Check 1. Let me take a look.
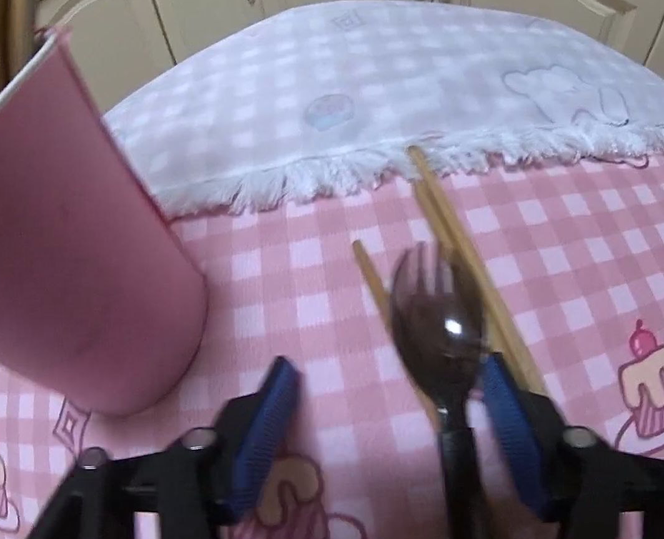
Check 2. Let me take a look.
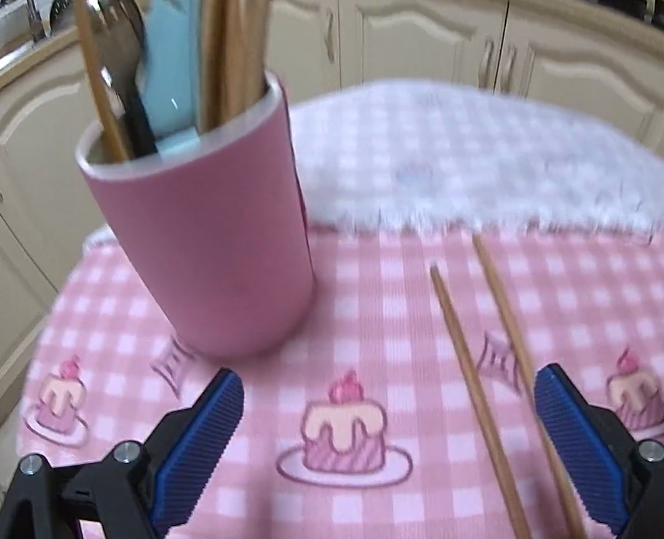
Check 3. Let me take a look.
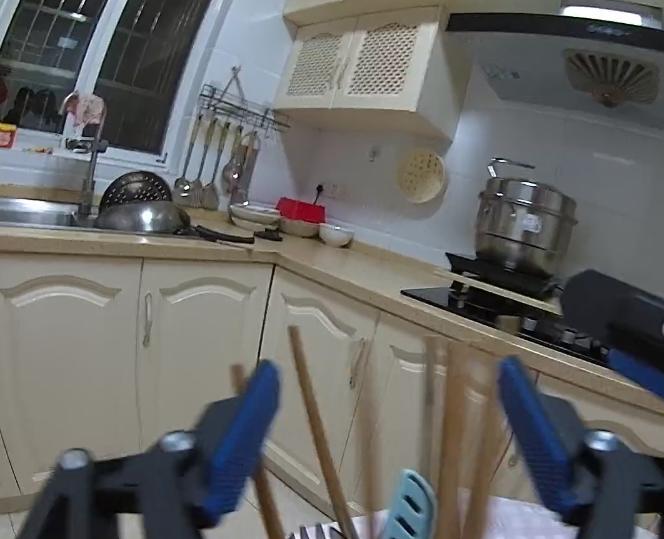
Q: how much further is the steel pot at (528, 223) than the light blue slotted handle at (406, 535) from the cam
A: In this image, the steel pot at (528, 223) is behind the light blue slotted handle at (406, 535) by roughly 752 millimetres.
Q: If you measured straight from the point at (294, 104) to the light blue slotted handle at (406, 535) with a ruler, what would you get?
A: Measured point to point, the point at (294, 104) and the light blue slotted handle at (406, 535) are 1643 millimetres apart.
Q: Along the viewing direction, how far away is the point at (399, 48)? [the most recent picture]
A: The depth of the point at (399, 48) is 1200 millimetres.
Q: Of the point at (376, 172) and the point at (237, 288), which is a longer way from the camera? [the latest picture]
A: As for the point at (376, 172) and the point at (237, 288), the farther away is the point at (376, 172).
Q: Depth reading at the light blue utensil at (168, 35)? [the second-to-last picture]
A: The light blue utensil at (168, 35) sits 129 millimetres from the camera.
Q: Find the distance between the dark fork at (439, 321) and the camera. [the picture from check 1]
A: From where the picture was taken, the dark fork at (439, 321) is about 112 millimetres away.
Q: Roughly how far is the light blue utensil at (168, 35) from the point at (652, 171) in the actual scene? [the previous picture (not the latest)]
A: The estimated distance from the point at (652, 171) to the light blue utensil at (168, 35) is 373 millimetres.
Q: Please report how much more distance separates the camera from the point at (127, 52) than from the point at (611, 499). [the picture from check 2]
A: Taking the point at (611, 499) as the reference, the point at (127, 52) is farther away by 76 millimetres.
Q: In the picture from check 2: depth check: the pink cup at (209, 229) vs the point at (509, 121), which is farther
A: Out of the pink cup at (209, 229) and the point at (509, 121), the one further from the camera is the point at (509, 121).
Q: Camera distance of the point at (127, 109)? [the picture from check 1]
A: The z-distance from the camera to the point at (127, 109) is 222 millimetres.
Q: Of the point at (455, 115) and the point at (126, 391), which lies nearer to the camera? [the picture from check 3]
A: Between the point at (455, 115) and the point at (126, 391), the one that comes first in depth is the point at (126, 391).
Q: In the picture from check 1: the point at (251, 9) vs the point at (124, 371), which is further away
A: Depth comparison of the point at (251, 9) and the point at (124, 371): the farther is the point at (251, 9).
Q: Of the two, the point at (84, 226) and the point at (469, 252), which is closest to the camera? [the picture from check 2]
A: Out of the point at (84, 226) and the point at (469, 252), closest to the camera is the point at (469, 252).
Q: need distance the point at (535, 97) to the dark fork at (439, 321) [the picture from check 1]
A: Going straight from the point at (535, 97) to the dark fork at (439, 321) covers 157 millimetres.
